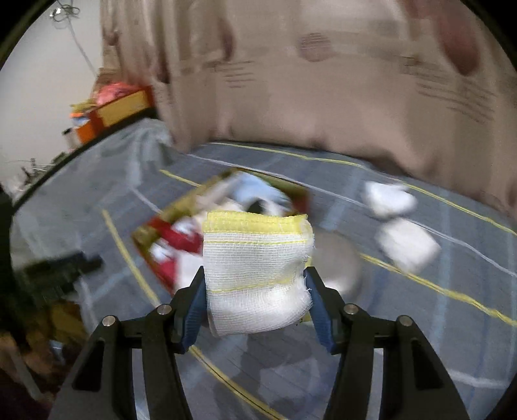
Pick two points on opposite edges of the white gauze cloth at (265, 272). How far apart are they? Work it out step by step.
Actual size ≈ 5.5 cm
Opposite edges: (204, 273), (303, 272)
Size in pixels = √((303 − 204)² + (273 − 272)²) = 99 px
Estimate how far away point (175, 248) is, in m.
0.247
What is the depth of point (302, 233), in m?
0.104
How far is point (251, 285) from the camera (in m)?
0.102
